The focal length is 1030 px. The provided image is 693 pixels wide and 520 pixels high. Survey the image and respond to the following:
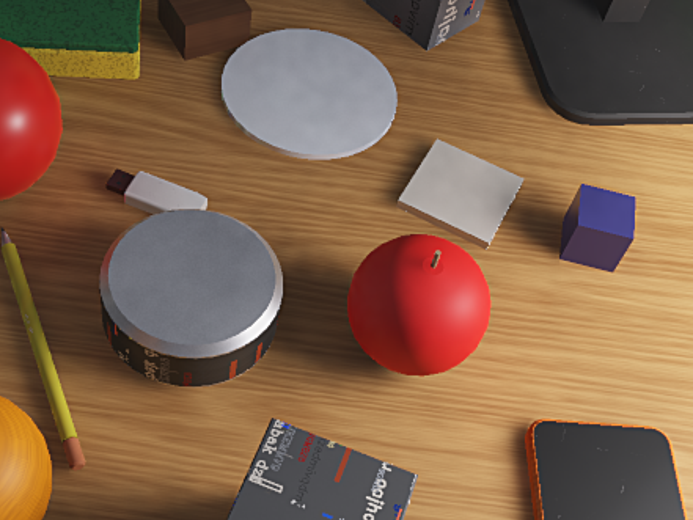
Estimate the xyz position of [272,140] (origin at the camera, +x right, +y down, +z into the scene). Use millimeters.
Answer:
(-41, -66, 572)

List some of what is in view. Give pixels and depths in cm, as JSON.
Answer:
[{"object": "block", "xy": [597, 228], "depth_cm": 53.5}]

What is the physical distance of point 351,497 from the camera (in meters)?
0.377

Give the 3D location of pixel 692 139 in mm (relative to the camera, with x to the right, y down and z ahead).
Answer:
(208, -73, 631)

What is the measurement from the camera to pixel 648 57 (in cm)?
65.5

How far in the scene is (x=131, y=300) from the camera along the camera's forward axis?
458 millimetres

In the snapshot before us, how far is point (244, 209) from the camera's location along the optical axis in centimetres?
54.5

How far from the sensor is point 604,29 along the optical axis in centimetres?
66.5

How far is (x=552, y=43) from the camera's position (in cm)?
64.9

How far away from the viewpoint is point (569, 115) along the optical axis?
24.34 inches

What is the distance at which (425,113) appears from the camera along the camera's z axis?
1.998 feet
